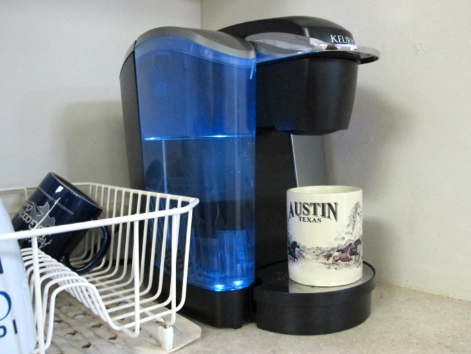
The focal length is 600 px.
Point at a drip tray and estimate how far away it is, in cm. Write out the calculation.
Position in the image: (310, 303)
Endpoints: (255, 301), (371, 303)
Size in pixels = sqrt((371 - 255)^2 + (303 - 301)^2) = 116 px
Actual size: about 11.6 cm
Depth = focal length * actual size / size in pixels = 600 * 11.6 / 116 = 60.0 cm
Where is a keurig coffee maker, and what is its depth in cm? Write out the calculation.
Position in the image: (241, 154)
Endpoints: (227, 27), (262, 327)
Size in pixels = sqrt((262 - 227)^2 + (327 - 27)^2) = 302 px
Actual size: about 31.1 cm
Depth = focal length * actual size / size in pixels = 600 * 31.1 / 302 = 61.8 cm
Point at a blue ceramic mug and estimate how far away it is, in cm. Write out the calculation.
Position in the image: (58, 213)
Endpoints: (35, 190), (98, 263)
Size in pixels = sqrt((98 - 35)^2 + (263 - 190)^2) = 96 px
Actual size: about 10.5 cm
Depth = focal length * actual size / size in pixels = 600 * 10.5 / 96 = 65.6 cm
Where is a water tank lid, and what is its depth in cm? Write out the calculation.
Position in the image: (203, 40)
Endpoints: (141, 34), (253, 48)
Size in pixels = sqrt((253 - 141)^2 + (48 - 34)^2) = 113 px
Actual size: about 11.4 cm
Depth = focal length * actual size / size in pixels = 600 * 11.4 / 113 = 60.5 cm
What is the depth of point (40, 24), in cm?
77.0
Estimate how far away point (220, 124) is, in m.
0.60
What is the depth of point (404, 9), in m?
0.69
